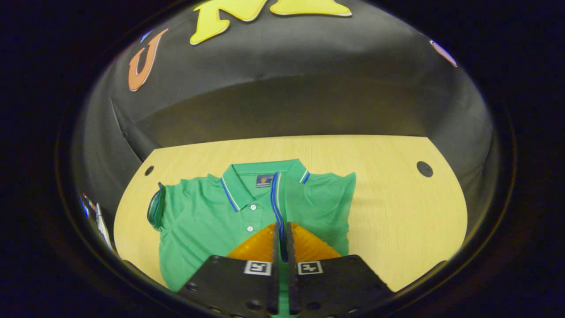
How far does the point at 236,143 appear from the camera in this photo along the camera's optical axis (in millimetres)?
373

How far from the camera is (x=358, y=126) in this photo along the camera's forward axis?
30.2 cm

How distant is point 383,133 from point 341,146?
14.5 centimetres

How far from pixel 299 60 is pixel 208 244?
0.373 metres

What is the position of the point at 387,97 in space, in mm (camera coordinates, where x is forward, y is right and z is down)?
(208, 223, -157)

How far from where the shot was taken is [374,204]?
0.633 feet

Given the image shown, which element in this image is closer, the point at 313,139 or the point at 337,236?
the point at 337,236

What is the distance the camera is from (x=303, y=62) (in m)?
0.183

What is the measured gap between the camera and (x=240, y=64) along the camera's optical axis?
0.634 feet

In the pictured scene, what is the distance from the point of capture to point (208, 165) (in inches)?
12.59

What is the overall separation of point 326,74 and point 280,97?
10.6 cm

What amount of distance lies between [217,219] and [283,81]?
0.301 meters

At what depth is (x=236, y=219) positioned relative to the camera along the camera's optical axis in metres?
0.203

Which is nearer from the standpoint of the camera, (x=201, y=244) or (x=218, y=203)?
(x=201, y=244)

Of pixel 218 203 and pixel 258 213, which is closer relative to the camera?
pixel 258 213

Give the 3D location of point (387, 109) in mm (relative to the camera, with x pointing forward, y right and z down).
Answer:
(235, 237, -138)

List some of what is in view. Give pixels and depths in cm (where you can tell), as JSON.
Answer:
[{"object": "light wooden table", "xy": [397, 221]}, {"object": "shirt", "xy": [207, 221], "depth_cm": 20.0}]

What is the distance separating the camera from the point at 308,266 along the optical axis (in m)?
0.057
